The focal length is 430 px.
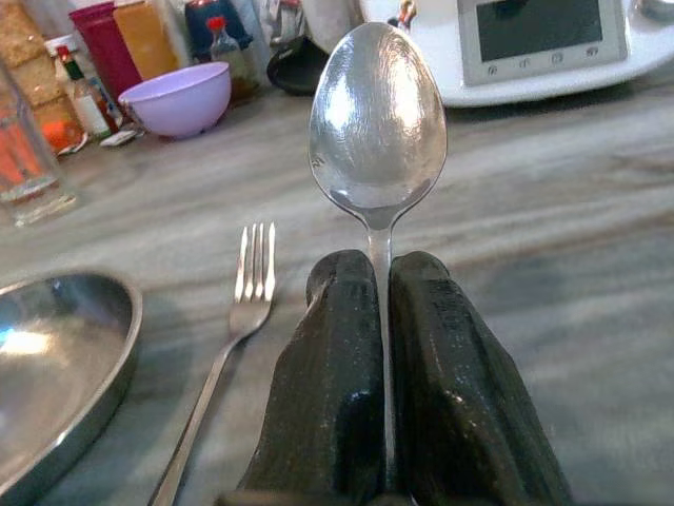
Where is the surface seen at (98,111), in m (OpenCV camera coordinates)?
(-0.340, -0.193, 0.606)

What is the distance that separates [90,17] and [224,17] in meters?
0.183

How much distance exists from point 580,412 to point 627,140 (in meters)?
0.222

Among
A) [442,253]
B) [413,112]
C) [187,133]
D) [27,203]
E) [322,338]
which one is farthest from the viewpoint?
[187,133]

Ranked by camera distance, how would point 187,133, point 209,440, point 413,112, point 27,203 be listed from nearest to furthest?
point 413,112 < point 209,440 < point 27,203 < point 187,133

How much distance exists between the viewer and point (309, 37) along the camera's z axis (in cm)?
56.7

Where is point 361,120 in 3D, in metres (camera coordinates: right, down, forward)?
(0.007, -0.035, 0.119)

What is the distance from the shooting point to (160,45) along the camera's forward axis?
22.96 inches

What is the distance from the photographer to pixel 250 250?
0.908 ft

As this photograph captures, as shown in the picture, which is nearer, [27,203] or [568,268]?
[568,268]

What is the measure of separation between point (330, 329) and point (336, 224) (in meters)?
0.215

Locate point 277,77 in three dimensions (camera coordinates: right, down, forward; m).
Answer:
(-0.080, -0.225, 0.569)

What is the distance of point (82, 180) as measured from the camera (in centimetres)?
49.4

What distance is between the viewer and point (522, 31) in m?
0.347

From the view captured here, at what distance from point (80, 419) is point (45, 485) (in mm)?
30

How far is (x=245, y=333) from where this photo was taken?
212mm

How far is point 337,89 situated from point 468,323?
82 millimetres

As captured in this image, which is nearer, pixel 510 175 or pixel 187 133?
pixel 510 175

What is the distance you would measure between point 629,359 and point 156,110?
49.9 centimetres

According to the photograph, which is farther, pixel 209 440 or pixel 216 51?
pixel 216 51

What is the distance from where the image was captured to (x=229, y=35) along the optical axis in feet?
1.913

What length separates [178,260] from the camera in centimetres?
28.8

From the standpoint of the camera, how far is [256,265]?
0.261 m
